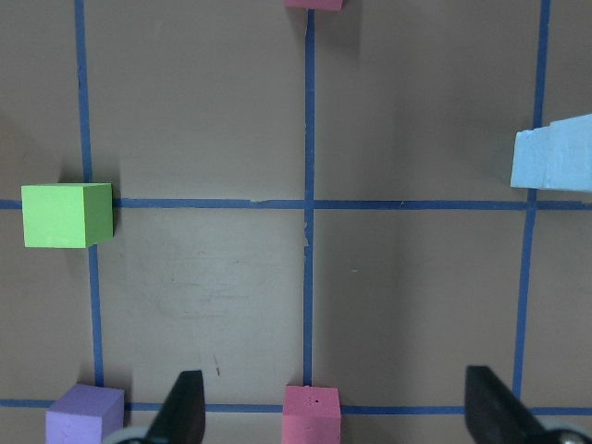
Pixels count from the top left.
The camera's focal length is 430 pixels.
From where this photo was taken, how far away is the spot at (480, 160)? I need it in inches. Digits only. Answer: 18.0
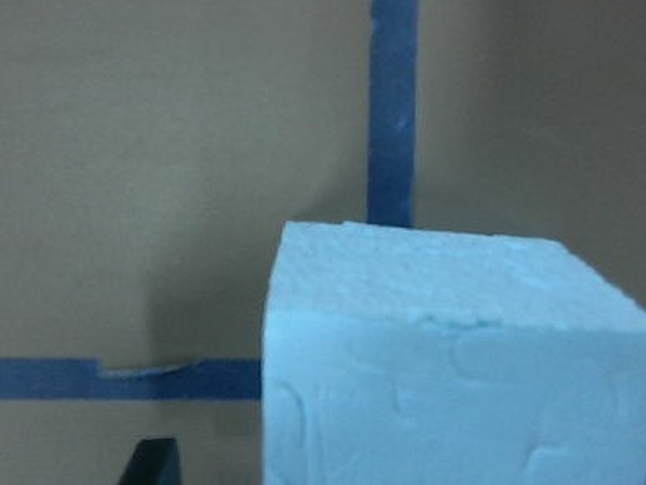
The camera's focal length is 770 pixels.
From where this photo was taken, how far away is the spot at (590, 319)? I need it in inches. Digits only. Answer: 4.5
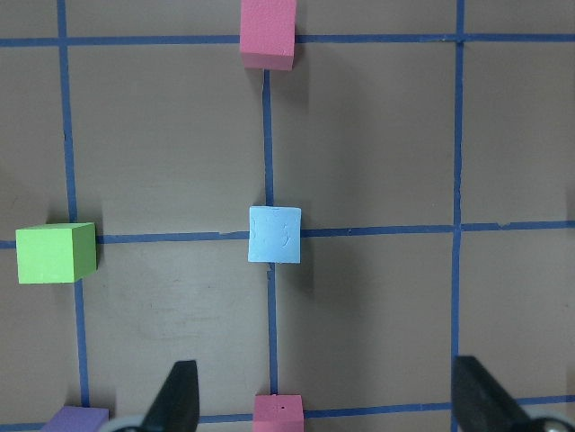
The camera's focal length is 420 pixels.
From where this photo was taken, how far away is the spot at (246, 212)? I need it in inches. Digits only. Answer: 20.5
